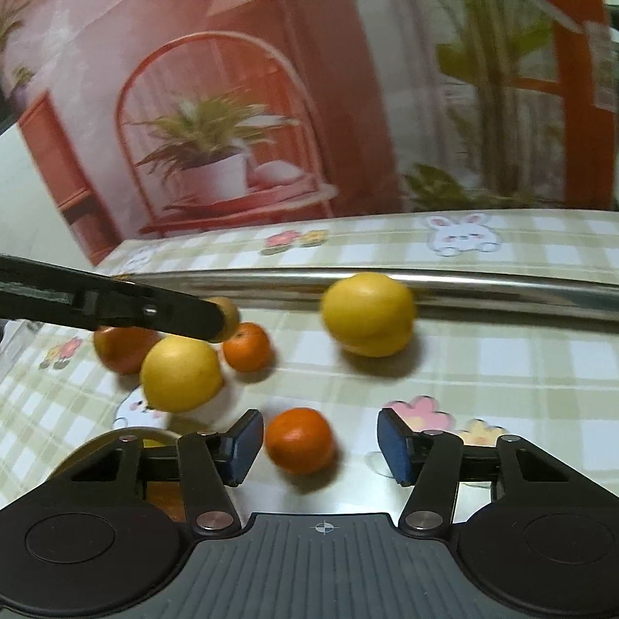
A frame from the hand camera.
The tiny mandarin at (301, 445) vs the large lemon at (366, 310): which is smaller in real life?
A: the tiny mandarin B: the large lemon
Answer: A
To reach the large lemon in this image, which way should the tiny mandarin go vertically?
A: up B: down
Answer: A
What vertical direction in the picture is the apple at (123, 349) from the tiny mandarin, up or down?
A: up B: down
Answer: A
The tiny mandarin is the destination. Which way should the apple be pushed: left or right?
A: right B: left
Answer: A
